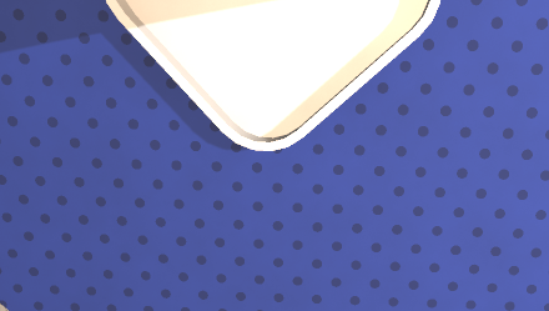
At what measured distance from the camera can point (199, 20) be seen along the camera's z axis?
1.134 feet

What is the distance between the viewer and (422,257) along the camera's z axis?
360mm

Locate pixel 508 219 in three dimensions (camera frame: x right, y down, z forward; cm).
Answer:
(15.4, 4.2, 34.5)

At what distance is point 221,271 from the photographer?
0.38 metres

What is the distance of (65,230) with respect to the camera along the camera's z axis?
15.51 inches

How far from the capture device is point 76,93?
1.216 ft

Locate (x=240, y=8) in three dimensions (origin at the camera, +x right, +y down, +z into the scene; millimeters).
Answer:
(-19, -88, 340)

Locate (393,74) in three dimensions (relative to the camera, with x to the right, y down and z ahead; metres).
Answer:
(0.075, -0.050, 0.337)

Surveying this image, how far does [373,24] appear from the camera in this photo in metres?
0.33

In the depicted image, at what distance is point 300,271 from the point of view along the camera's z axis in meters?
0.38

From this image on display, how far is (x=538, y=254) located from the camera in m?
0.35

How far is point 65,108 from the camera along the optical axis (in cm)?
37.4
